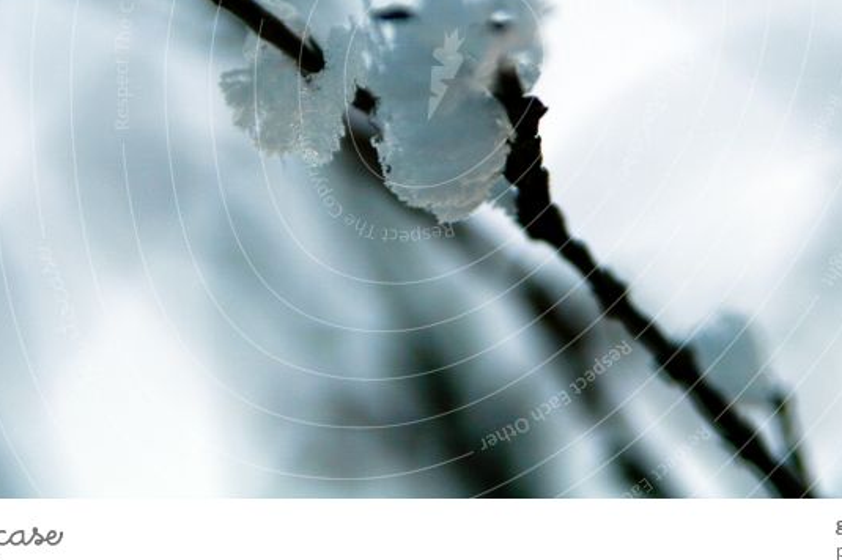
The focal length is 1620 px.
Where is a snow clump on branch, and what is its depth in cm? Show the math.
Pixel: (405, 87)
Edge pixels: (232, 106), (537, 77)
Apparent span = sqrt((537 - 232)**2 + (106 - 77)**2) = 306 px
Real span ~ 3.0 cm
Distance = focal length * real span / apparent span = 1620 * 3.0 / 306 = 15.9 cm
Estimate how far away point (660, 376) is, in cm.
16.2
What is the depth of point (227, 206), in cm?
15.9
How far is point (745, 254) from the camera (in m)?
0.163
